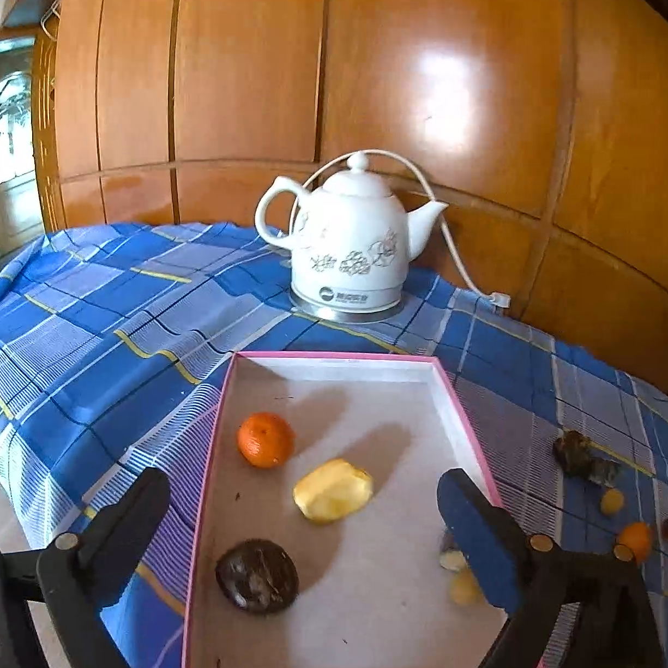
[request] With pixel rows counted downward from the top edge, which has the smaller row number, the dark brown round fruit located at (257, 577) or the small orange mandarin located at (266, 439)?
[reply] The small orange mandarin.
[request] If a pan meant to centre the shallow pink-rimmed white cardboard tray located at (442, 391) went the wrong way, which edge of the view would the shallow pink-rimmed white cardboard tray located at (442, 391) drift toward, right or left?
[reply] Right.
